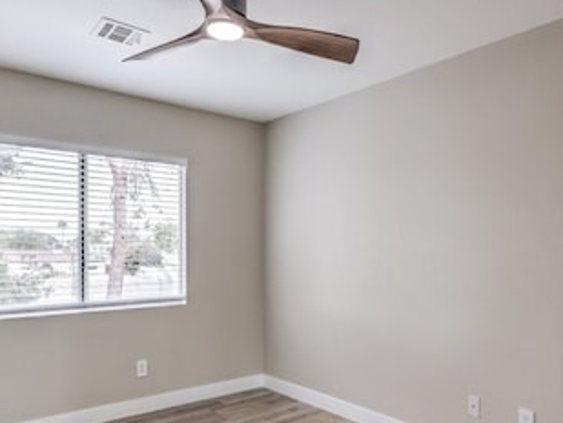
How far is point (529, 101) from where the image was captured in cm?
263

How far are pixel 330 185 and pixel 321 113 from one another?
1.90 ft

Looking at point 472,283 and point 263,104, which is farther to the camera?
point 263,104

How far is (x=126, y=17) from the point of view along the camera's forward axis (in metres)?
2.61

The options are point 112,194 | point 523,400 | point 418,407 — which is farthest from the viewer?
point 112,194

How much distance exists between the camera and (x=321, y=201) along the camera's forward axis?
155 inches

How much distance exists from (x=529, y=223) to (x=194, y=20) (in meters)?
2.04

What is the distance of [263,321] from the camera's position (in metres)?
4.44

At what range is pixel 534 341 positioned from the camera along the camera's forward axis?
2520mm

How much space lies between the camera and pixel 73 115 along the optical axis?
356cm

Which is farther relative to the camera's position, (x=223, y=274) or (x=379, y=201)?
(x=223, y=274)

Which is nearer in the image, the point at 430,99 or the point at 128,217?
the point at 430,99

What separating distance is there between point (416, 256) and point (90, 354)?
7.72 ft

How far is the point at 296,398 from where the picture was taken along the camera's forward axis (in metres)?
4.01

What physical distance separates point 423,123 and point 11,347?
299cm

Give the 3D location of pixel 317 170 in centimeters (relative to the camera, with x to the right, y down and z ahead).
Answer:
(30, -32, 399)

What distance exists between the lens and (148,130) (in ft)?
12.8

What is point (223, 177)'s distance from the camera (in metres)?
4.29

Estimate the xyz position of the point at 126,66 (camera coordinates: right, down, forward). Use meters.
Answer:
(-0.96, -0.89, 3.24)

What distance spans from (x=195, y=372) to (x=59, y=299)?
1.21m

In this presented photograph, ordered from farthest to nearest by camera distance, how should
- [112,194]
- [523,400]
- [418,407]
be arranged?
[112,194], [418,407], [523,400]

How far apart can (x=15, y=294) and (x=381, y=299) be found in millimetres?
2427

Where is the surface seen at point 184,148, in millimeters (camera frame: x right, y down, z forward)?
(-762, -490, 4073)
